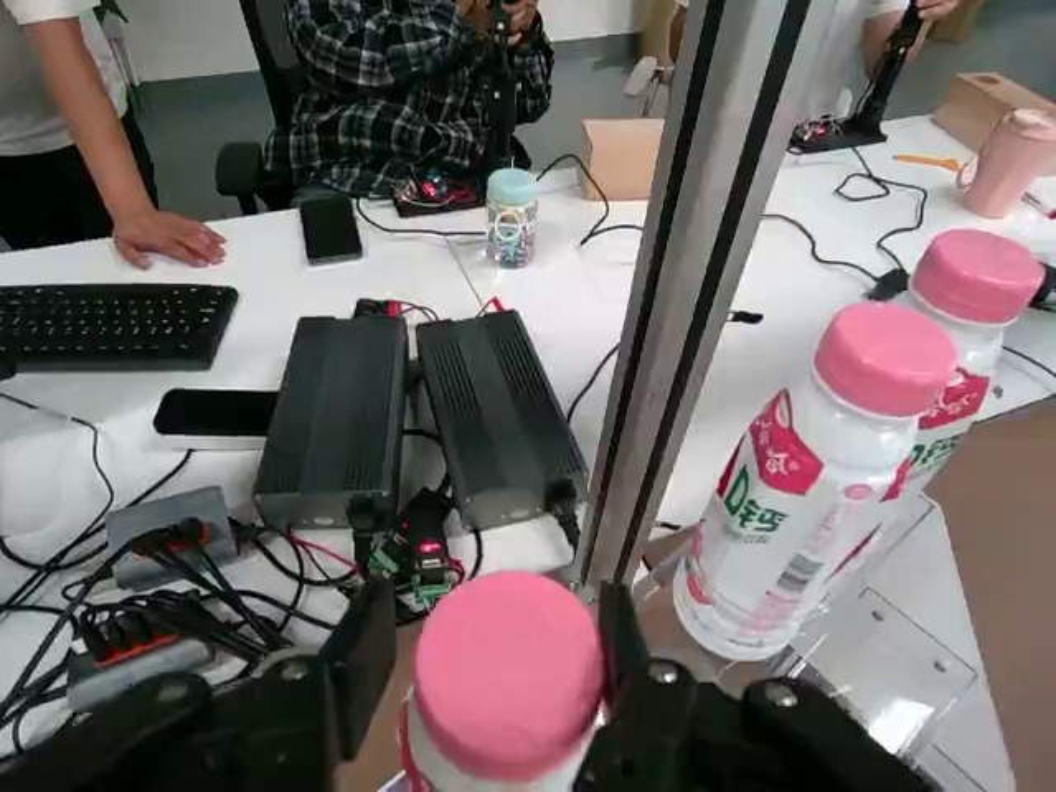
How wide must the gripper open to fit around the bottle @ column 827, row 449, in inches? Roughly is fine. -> roughly 2 inches
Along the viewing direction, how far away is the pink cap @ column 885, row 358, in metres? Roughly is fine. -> About 0.20 metres from the camera.
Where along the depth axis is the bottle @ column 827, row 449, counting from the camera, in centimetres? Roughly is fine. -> Somewhere near 22 centimetres.
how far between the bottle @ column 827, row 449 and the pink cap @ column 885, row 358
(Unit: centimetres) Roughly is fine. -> Approximately 4 centimetres.
